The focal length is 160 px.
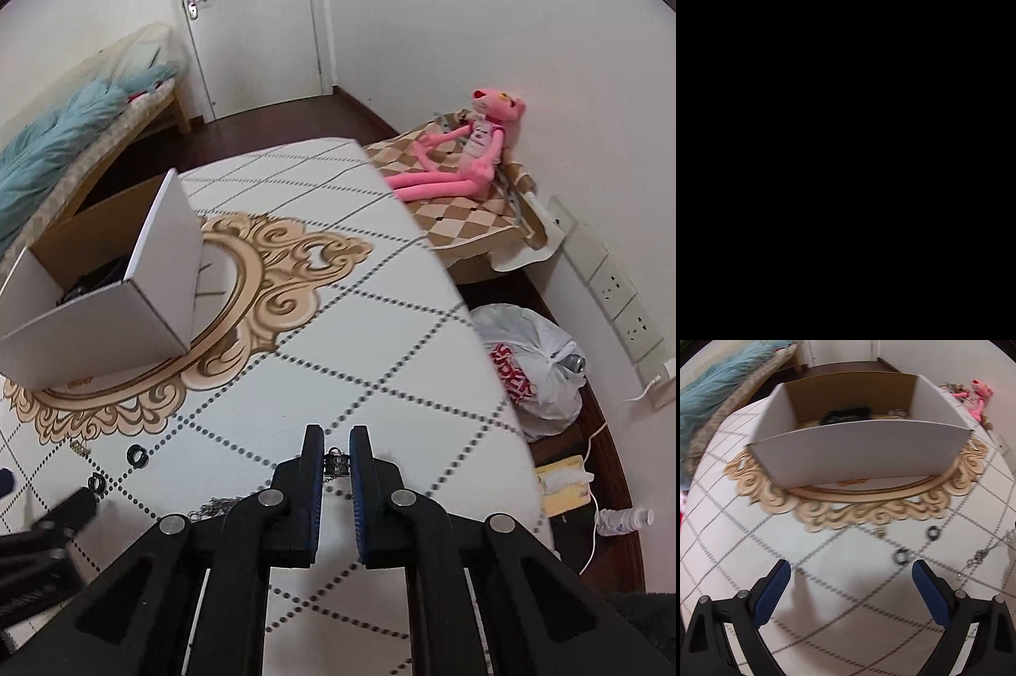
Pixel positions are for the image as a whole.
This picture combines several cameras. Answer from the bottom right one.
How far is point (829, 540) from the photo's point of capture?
0.13m

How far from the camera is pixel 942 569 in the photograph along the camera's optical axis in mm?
116

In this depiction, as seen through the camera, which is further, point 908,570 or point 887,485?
point 887,485

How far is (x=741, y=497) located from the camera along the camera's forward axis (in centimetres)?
15.9

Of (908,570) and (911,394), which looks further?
(911,394)

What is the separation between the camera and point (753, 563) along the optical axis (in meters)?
0.13

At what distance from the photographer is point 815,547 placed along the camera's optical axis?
0.432 feet

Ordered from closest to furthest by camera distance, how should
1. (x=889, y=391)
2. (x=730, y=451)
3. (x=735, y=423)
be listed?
(x=889, y=391) < (x=730, y=451) < (x=735, y=423)

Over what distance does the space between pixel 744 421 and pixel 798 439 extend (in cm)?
25.2

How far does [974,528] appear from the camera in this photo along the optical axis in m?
0.13

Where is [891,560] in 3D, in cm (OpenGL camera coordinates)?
(3.6, -4.4, -12.3)

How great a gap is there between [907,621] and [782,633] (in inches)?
4.39

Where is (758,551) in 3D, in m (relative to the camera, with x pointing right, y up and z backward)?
(-0.088, -0.042, -0.133)

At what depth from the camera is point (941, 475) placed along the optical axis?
0.15m

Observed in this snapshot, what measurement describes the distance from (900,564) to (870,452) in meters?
0.09

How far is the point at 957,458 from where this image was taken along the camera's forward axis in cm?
16.4

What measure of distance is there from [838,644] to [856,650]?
1.7cm

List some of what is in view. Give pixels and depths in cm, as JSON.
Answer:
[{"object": "table", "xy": [728, 547], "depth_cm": 13.5}, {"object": "box", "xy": [857, 453], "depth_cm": 11.8}]
